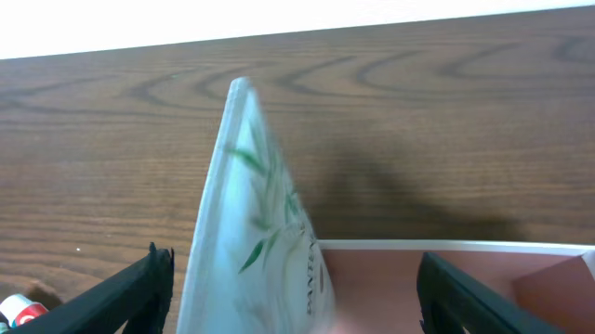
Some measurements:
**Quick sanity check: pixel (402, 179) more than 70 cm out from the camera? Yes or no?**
No.

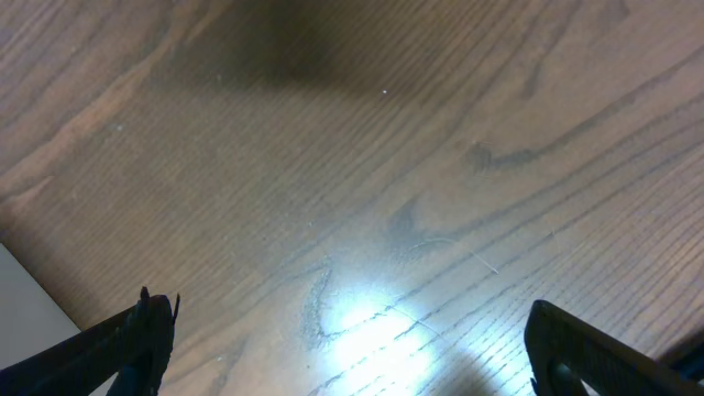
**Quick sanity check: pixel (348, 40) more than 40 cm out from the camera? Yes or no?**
No.

